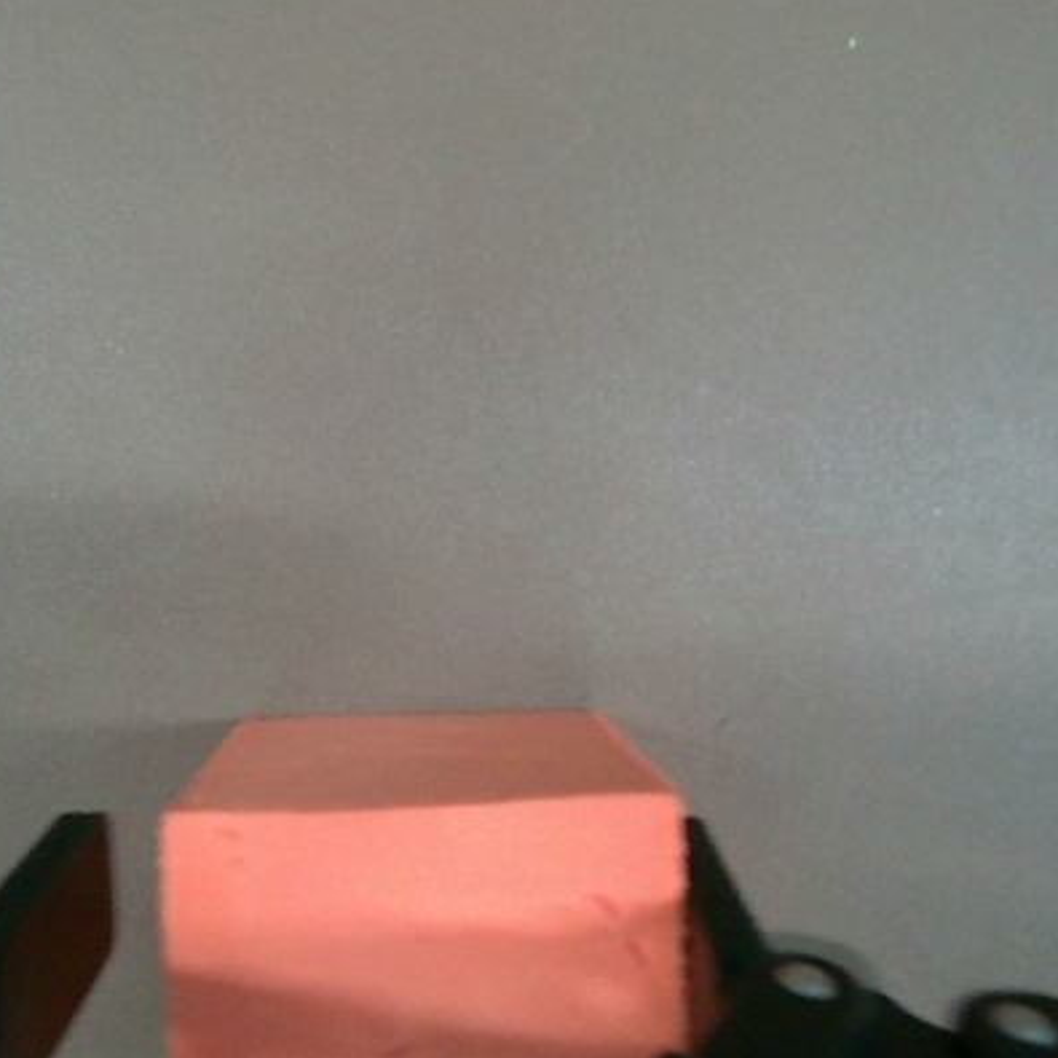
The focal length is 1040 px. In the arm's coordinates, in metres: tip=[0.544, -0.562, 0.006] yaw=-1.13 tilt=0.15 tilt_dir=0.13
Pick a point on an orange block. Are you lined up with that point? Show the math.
Orange block: pixel (421, 936)
Going straight down, the gripper lands at: (379, 886)
Offset right in the picture ≈ 0.006 m
Offset up in the picture ≈ 0.010 m, after correcting for the viewing angle (in raw pixels, the point is below the landing spot)
Picture right, in the arm's axes = (cos(yaw), sin(yaw)) = (cos(-1.13), sin(-1.13)) = (0.427, -0.904)
Picture up, in the arm's axes = (-sin(yaw), cos(yaw)) = (0.904, 0.427)
Move = offset right × picture right + offset up × picture up = 0.006 × (0.427, -0.904) + 0.010 × (0.904, 0.427) = (0.012, -0.001) m
New position = tip + move = (0.544, -0.562) + (0.012, -0.001) = (0.556, -0.563) m
Length of the move = √(0.012² + (-0.001)²) = 0.012 m
Lined up (within 0.02 m)? 0.012 < 0.02, so yes
